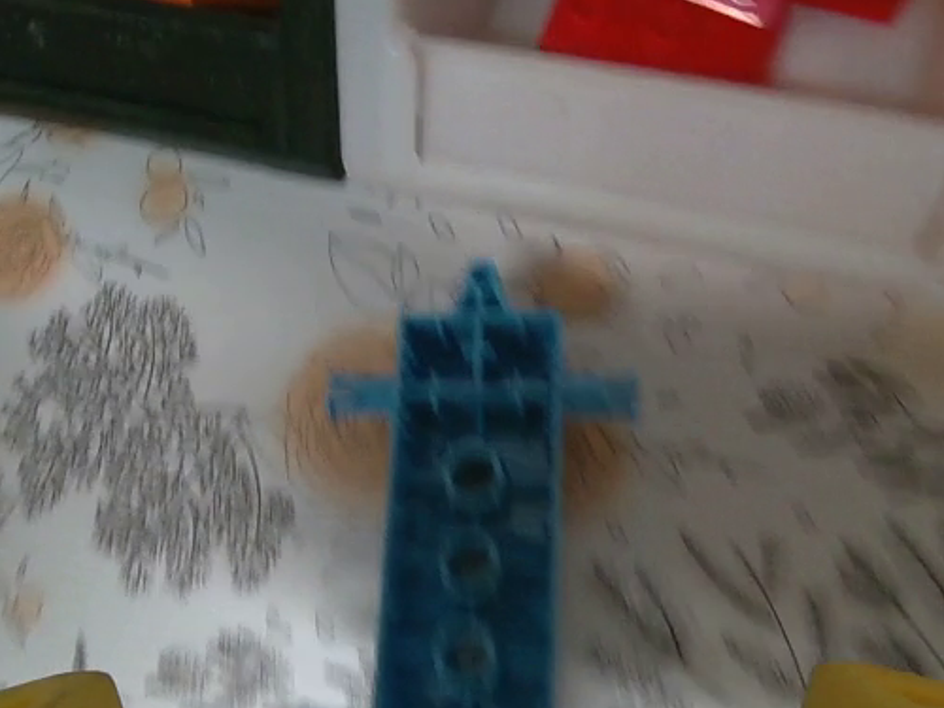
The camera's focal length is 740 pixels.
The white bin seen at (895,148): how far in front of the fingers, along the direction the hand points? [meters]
0.047 meters
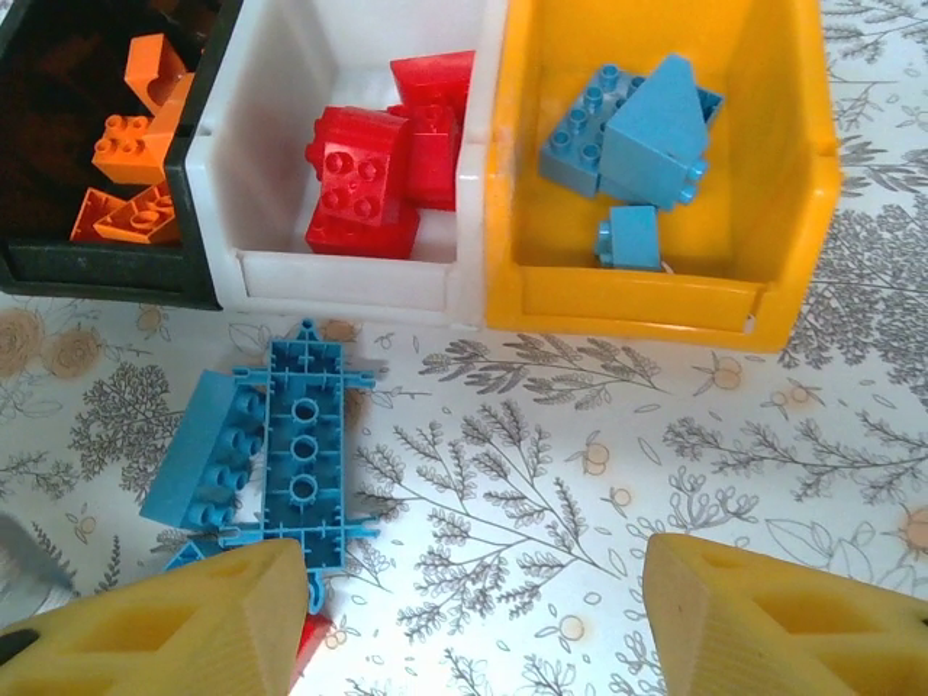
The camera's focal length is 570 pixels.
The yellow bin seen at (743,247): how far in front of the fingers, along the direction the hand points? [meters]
0.175 meters
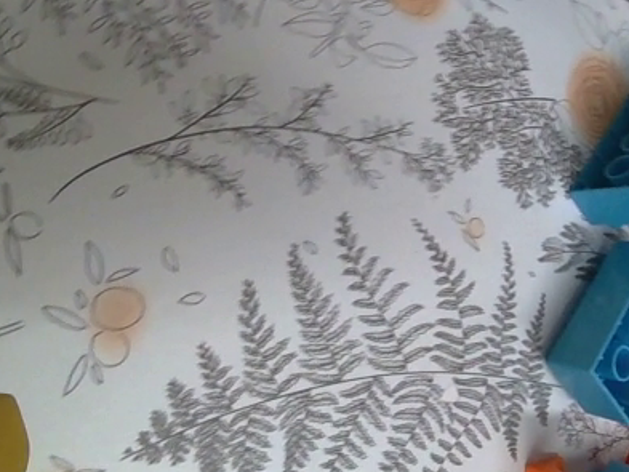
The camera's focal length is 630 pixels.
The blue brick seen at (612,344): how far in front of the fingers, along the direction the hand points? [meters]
0.111 meters
